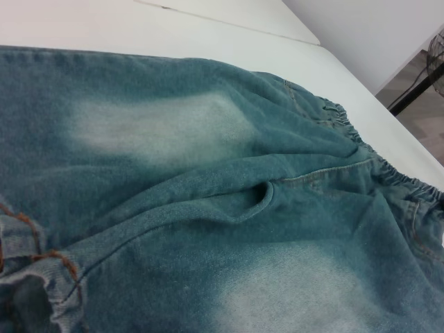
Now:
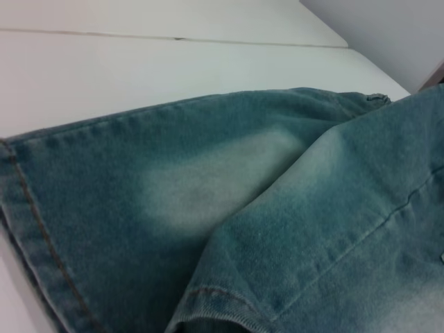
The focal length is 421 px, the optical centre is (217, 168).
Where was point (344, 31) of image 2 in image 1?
[318, 31]
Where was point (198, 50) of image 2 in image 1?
[182, 21]
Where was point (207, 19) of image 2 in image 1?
out of view
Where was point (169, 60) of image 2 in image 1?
[155, 23]
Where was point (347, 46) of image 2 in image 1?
[319, 44]
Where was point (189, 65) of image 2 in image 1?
[172, 30]
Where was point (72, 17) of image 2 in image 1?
out of view
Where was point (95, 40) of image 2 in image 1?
out of view
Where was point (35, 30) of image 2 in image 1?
out of view
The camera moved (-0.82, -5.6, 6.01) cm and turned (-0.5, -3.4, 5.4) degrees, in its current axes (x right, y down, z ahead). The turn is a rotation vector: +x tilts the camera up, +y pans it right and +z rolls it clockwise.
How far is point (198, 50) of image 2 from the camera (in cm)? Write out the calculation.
In image 1: (182, 21)
Lens distortion: small
Without the rotation = (182, 21) rotated by (0.5, 3.4, -5.4) degrees = (193, 20)
Shift in y = 20 - 50 = -30 px
Pixels from centre = 20 - 168 = -148 px
Depth = (focal length * move down - pixels from centre * move ahead) / shift = (421 * (-5.6) - (-148) * 6.01) / (-30) = (-2357.6 - (-889.48)) / (-30) = -1468.12 / (-30) = 48.9 cm
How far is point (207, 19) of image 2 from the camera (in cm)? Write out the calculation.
In image 1: out of view, so can't triangulate
Estimated depth ≈ 57.0 cm
